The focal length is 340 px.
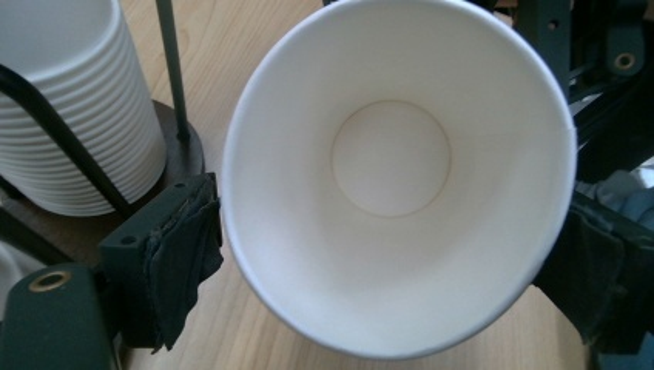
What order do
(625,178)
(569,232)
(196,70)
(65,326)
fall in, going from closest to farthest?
(65,326) < (569,232) < (196,70) < (625,178)

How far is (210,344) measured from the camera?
0.174 m

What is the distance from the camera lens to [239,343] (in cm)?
17.8

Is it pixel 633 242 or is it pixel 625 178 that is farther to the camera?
pixel 625 178

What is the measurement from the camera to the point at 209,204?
0.084 m

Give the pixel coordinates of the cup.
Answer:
(392, 178)

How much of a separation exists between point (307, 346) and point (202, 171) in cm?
12.3

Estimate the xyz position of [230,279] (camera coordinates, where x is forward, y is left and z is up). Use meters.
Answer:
(0.193, 0.056, -0.055)

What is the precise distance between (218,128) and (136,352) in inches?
5.77

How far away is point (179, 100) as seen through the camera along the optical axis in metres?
0.189

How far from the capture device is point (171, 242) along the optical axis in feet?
0.227

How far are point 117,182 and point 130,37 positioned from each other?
71 millimetres

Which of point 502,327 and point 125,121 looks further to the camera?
point 502,327

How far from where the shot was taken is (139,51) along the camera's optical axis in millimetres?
261

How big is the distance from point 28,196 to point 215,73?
0.150 meters

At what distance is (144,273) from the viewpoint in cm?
6.2

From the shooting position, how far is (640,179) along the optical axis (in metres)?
0.316

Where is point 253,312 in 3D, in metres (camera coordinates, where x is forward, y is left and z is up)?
(0.187, 0.041, -0.071)
